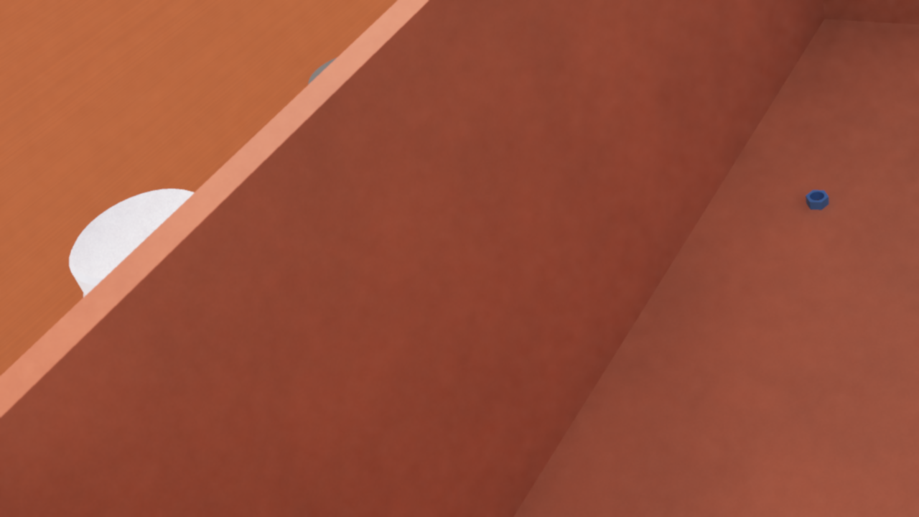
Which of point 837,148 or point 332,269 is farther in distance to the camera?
point 837,148

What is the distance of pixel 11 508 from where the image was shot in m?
0.266

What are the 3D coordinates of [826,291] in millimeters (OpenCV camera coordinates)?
(168, 15, 531)

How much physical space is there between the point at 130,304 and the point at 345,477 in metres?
0.115

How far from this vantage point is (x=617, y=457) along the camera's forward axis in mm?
486

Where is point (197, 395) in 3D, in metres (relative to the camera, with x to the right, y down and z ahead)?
(-0.070, 0.037, 0.310)

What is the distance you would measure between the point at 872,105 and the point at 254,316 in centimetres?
42.7

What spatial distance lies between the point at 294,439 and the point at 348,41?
79.6 cm

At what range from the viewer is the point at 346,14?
1087 millimetres

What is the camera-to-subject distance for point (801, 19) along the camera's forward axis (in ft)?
2.199

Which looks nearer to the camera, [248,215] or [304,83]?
[248,215]

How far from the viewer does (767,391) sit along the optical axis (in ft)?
1.620

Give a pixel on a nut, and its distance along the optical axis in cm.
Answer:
(817,196), 57.9 cm

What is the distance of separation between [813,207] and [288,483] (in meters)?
0.334

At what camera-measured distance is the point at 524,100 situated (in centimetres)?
42.5

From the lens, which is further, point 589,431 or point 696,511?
point 589,431

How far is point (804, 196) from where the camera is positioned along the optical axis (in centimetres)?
58.5

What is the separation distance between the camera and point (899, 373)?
1.588 ft
